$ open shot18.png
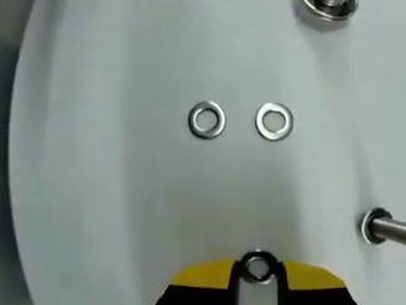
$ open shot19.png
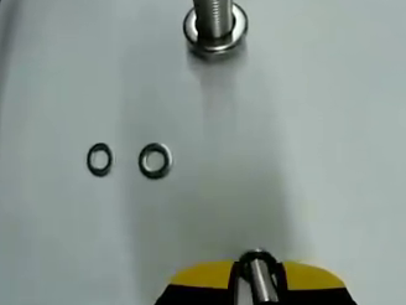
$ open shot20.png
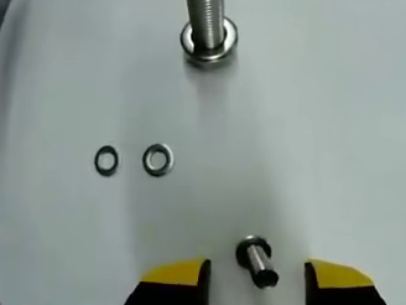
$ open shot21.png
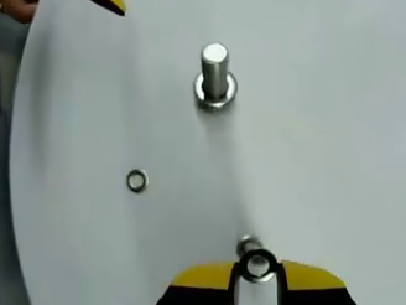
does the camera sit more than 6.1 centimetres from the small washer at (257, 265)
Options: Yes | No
Yes
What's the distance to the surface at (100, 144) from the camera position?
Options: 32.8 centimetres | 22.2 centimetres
22.2 centimetres
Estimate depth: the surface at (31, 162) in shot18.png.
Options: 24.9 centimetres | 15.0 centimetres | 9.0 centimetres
15.0 centimetres
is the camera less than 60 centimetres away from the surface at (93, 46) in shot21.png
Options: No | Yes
Yes
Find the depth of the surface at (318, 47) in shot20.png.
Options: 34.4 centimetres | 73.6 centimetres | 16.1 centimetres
16.1 centimetres
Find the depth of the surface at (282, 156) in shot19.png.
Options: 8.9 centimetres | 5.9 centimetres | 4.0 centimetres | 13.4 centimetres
13.4 centimetres
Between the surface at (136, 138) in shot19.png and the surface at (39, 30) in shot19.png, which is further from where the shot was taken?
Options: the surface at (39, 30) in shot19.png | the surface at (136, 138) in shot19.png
the surface at (39, 30) in shot19.png
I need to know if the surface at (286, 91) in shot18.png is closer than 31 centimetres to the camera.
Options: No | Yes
Yes
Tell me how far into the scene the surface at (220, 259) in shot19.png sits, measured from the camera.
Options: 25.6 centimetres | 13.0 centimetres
13.0 centimetres
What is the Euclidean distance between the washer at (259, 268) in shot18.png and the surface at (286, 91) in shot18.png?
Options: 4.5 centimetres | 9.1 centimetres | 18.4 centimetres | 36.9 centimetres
9.1 centimetres
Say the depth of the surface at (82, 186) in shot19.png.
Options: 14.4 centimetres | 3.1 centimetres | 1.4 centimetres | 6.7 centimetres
14.4 centimetres
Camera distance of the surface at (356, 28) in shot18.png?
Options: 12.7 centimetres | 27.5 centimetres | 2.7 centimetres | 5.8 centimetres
12.7 centimetres
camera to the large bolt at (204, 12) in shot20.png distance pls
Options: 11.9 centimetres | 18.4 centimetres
11.9 centimetres
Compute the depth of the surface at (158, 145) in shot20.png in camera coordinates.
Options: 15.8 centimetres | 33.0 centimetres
15.8 centimetres
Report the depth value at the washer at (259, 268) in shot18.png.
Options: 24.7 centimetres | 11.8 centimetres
11.8 centimetres
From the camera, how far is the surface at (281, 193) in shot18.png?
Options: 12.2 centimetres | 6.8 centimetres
12.2 centimetres
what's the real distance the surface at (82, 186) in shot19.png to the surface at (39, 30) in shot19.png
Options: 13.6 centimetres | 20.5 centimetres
13.6 centimetres
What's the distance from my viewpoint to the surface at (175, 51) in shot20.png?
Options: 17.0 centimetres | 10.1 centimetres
17.0 centimetres
